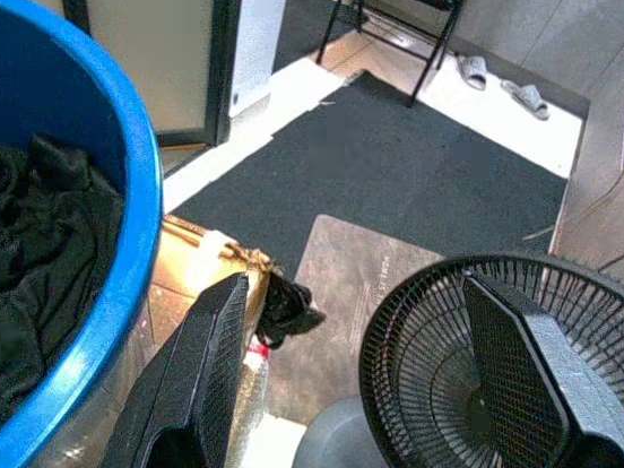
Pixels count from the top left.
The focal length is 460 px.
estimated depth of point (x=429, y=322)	47.1 cm
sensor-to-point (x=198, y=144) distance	117.6 cm
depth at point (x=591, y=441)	6.6 cm
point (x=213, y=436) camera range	8.0 cm
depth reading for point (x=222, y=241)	48.1 cm
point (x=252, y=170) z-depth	116.9 cm
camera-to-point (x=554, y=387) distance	7.1 cm
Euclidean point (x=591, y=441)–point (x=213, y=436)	5.9 cm
